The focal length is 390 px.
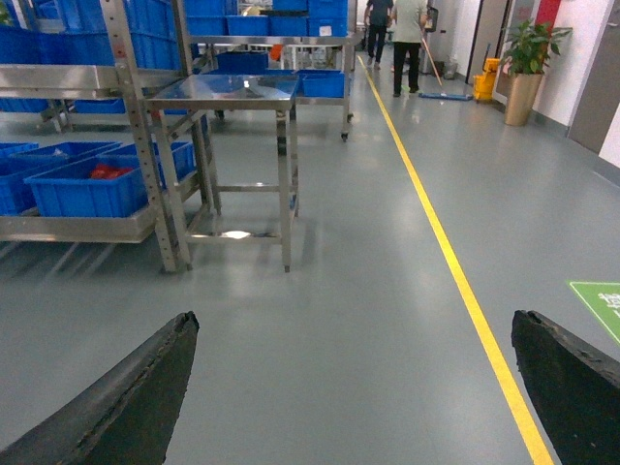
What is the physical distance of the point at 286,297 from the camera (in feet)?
5.490

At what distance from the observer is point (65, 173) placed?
5.515 ft

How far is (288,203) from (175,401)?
158.2 cm

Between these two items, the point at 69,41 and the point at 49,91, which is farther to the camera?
the point at 69,41

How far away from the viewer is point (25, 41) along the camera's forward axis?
5.268 feet

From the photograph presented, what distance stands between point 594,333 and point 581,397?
177.5cm

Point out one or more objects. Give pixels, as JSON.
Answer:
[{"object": "people", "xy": [407, 40]}]

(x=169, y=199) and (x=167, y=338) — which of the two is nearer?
(x=167, y=338)

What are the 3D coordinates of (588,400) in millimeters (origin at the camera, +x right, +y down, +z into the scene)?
(54, 31, 77)

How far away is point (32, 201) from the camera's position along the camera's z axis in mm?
1631

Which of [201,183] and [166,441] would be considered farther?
[201,183]

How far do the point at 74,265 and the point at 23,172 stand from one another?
1.620ft

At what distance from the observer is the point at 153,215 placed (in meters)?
1.651

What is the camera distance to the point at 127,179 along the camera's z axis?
5.064 feet

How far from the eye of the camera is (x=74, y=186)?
1.471 m

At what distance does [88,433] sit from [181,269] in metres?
1.898

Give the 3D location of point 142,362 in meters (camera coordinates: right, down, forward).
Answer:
(-0.035, 0.024, 0.078)

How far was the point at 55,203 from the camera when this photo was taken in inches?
59.31
